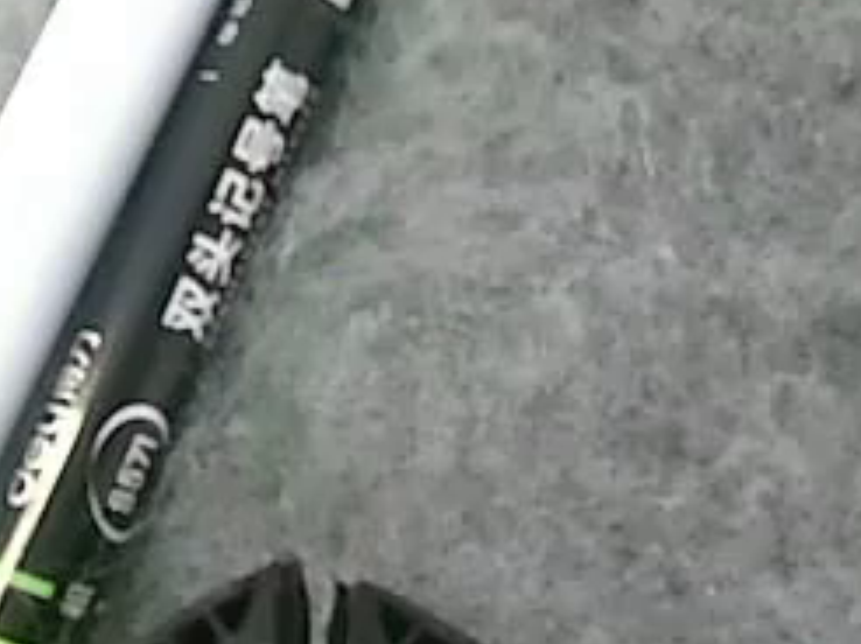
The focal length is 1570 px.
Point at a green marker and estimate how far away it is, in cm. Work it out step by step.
Position in the image: (68, 502)
Edge pixels: (133, 191), (250, 247)
Span in pixels = √((250 - 133)² + (247 - 191)²) = 130 px
Actual span ≈ 1.1 cm
Depth = focal length · actual span / span in pixels = 1570 · 1.1 / 130 = 13.3 cm
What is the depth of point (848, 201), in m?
0.140
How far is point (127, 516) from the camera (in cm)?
12.8
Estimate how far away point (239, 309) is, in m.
0.136
